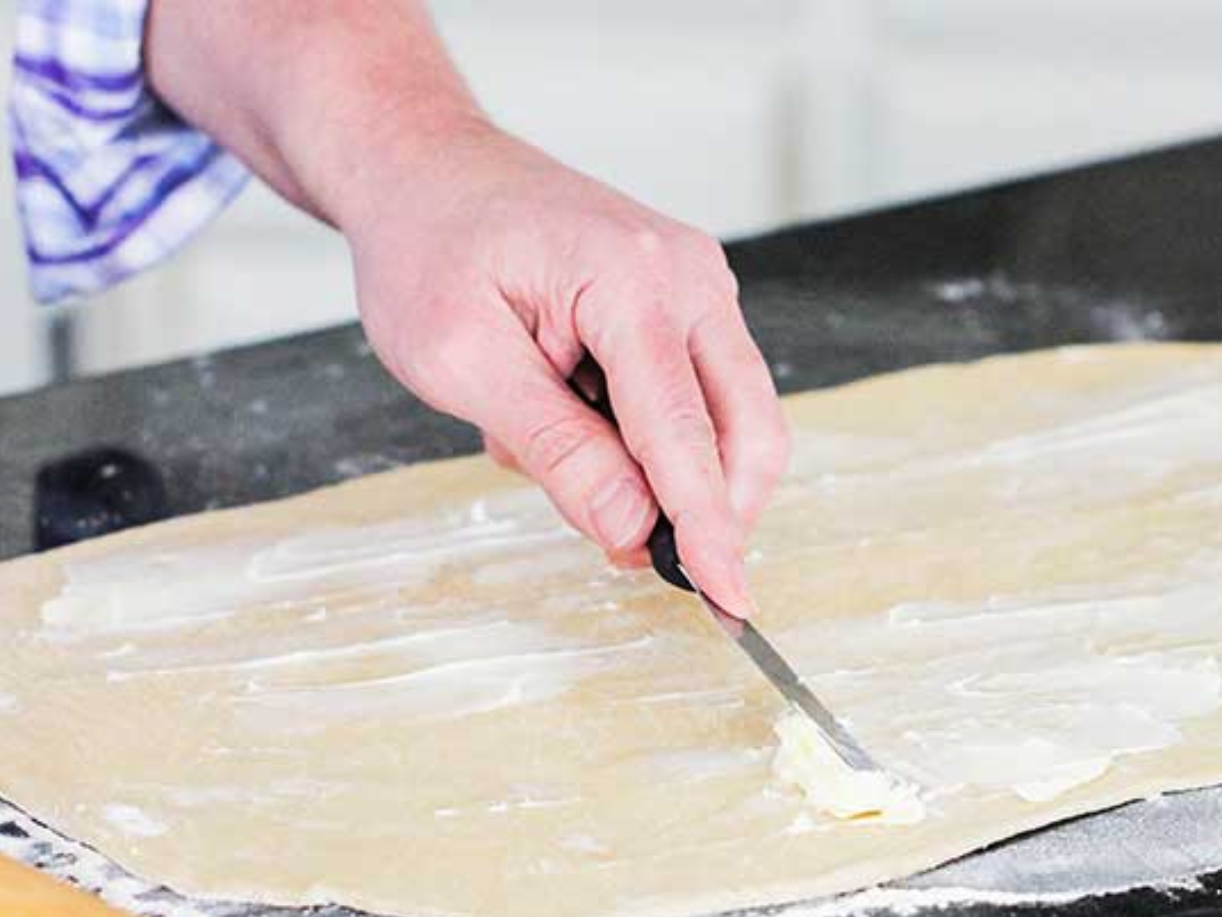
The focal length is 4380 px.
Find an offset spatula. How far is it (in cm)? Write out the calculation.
Location: (724, 622)
Edges: (570, 381), (852, 767)
Size in pixels = √((852 − 570)² + (767 − 381)²) = 478 px
True size ≈ 13.0 cm
Distance from the camera = focal length × true size / size in pixels = 4380 × 13.0 / 478 = 119.1 cm
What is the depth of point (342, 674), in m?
1.210
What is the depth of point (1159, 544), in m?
1.298
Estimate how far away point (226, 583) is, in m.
1.271
